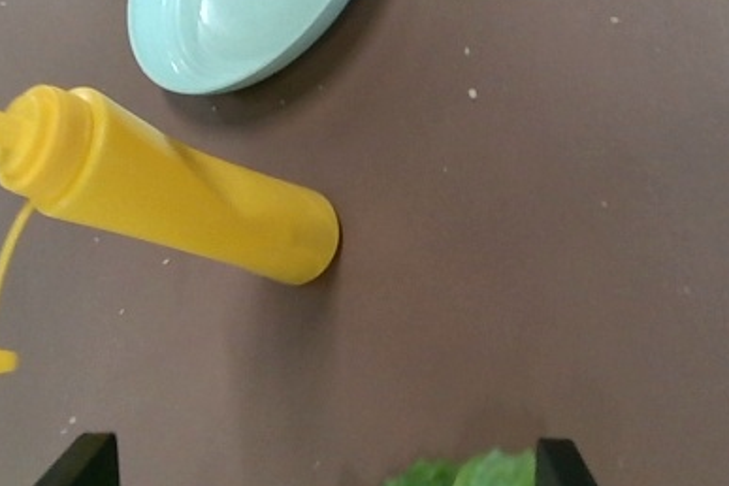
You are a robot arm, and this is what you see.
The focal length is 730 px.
Along the horizontal axis, is the end effector left of the yellow squeeze bottle? (yes/no)
no

Quick one: down or up in the image to get the gripper clear of the yellow squeeze bottle?
down

